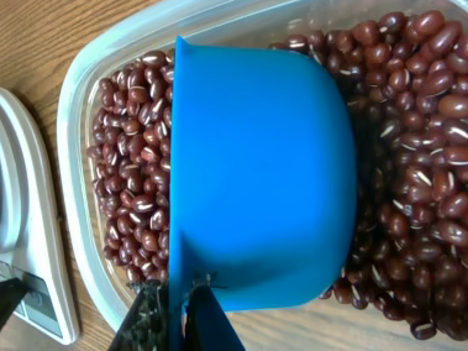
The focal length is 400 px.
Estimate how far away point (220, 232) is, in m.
0.09
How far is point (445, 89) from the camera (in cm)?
9.7
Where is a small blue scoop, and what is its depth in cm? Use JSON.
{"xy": [263, 150], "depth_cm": 9.1}
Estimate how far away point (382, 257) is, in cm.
11.2
